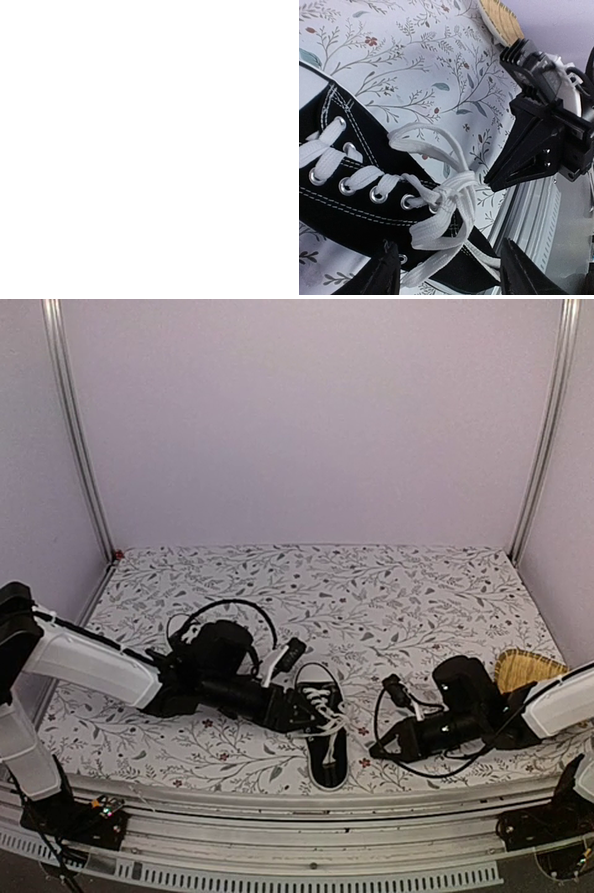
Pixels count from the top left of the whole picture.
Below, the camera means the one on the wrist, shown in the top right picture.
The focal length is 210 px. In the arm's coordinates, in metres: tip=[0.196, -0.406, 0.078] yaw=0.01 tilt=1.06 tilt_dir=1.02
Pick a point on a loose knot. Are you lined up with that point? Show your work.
Loose knot: at (451, 190)
Where the gripper would land if lowered straight down: (428, 247)
Gap right in the image ~ 0.005 m
Gap up in the image ~ 0.032 m
Image right, in the arm's axes = (cos(yaw), sin(yaw)) = (cos(0.01), sin(0.01)) = (1.000, 0.010)
Image up, in the arm's axes = (-sin(yaw), cos(yaw)) = (-0.010, 1.000)
Move = gap right * image right + gap up * image up = 0.005 * (1.000, 0.010) + 0.032 * (-0.010, 1.000) = (0.005, 0.032) m
New position = tip + move = (0.196, -0.406) + (0.005, 0.032) = (0.201, -0.374) m
Length of the move = sqrt(0.005**2 + 0.032**2) = 0.032 m
Lined up (within 0.02 m)? 0.032 >= 0.02, so no
